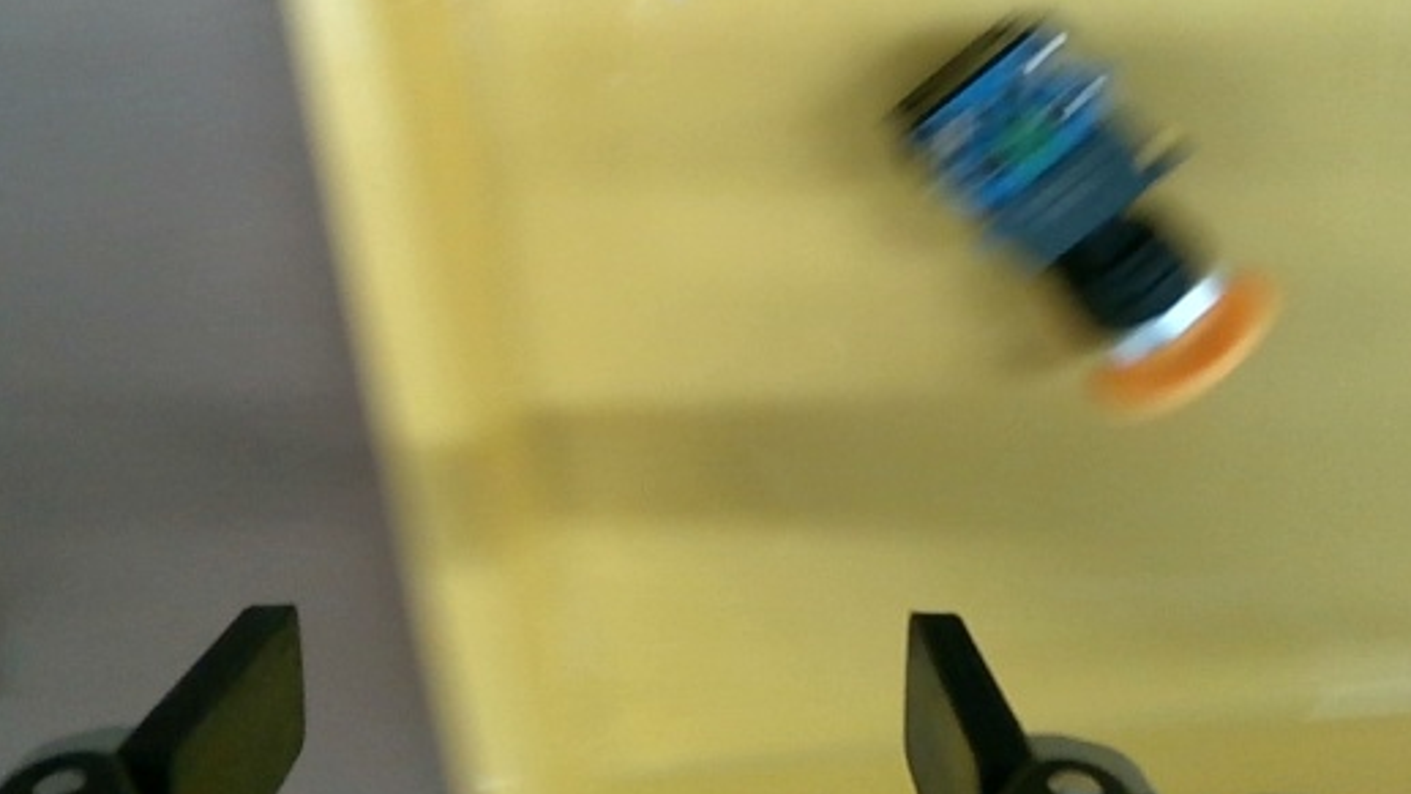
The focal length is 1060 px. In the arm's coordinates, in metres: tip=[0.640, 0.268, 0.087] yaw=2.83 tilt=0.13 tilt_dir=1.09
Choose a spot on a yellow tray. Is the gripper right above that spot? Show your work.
Yellow tray: at (702, 497)
Going straight down, the gripper lands at: (642, 415)
Offset right in the image: about 0.013 m
Offset up in the image: about -0.022 m
Image right, in the arm's axes = (cos(yaw), sin(yaw)) = (cos(2.83), sin(2.83)) = (-0.952, 0.307)
Image up, in the arm's axes = (-sin(yaw), cos(yaw)) = (-0.307, -0.952)
Move = offset right * image right + offset up * image up = 0.013 * (-0.952, 0.307) + (-0.022) * (-0.307, -0.952) = (-0.006, 0.025) m
New position = tip + move = (0.640, 0.268) + (-0.006, 0.025) = (0.634, 0.293) m
Distance to move = sqrt((-0.006)^2 + 0.025^2) = 0.026 m
Lined up (within 0.02 m)? 0.026 >= 0.02, so no
